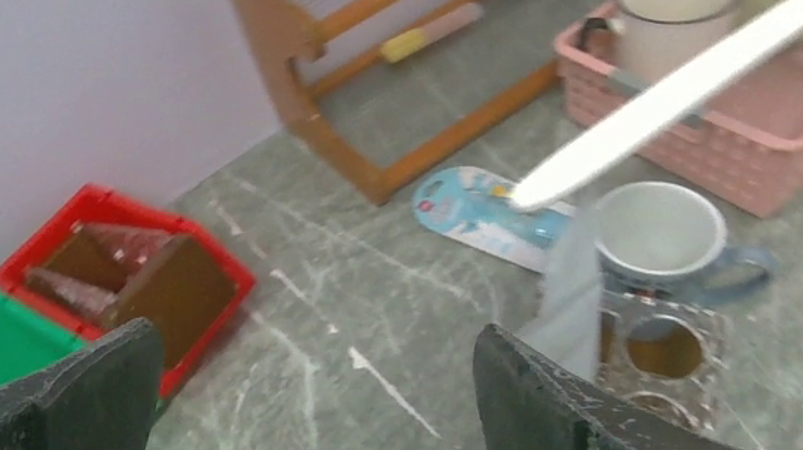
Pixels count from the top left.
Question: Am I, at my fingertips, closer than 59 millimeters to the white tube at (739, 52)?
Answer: No

